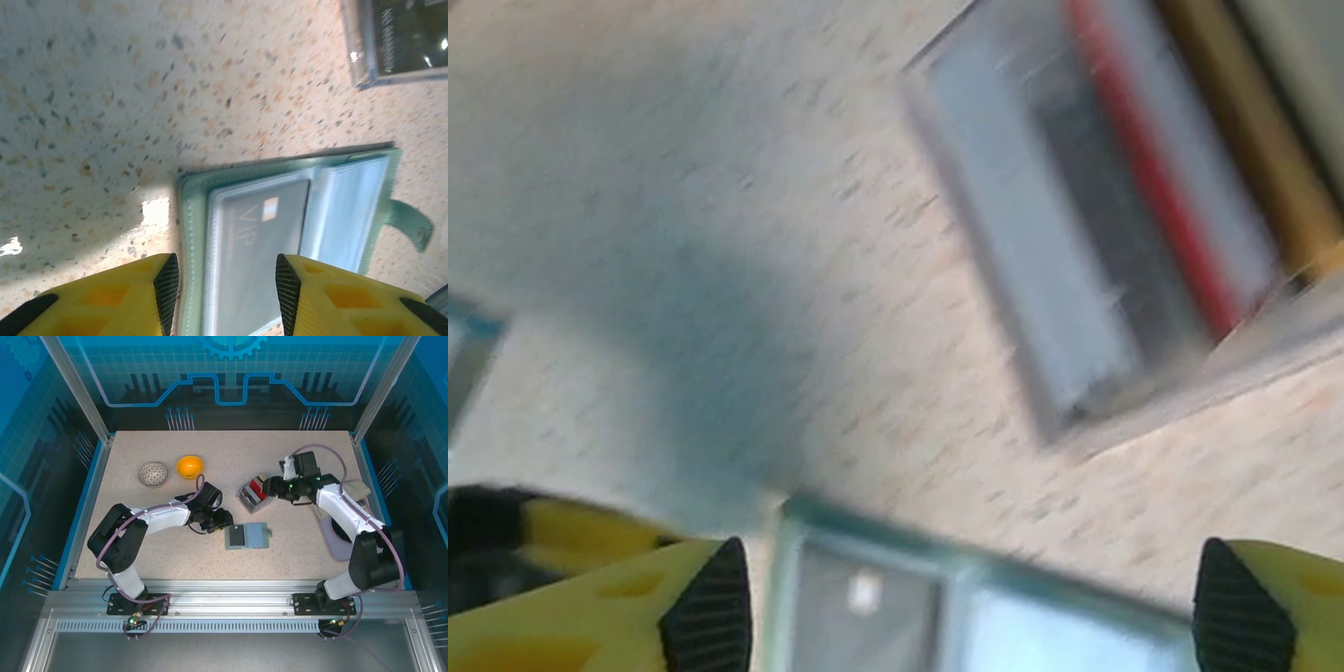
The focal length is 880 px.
Question: What's the move from fingertips to the credit cards at (1181, 138), per gripper axis in m?
Answer: right by 0.039, up by 0.021 and forward by 0.086

